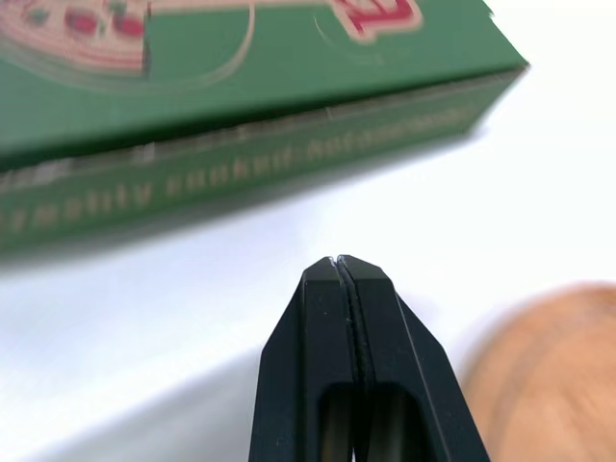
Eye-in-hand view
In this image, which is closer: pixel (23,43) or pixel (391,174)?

Pixel (23,43).

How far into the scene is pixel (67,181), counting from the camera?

4.0 inches.

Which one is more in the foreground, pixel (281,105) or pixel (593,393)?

Pixel (281,105).

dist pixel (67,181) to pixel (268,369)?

3.1 inches.

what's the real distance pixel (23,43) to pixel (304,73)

3.2 inches.

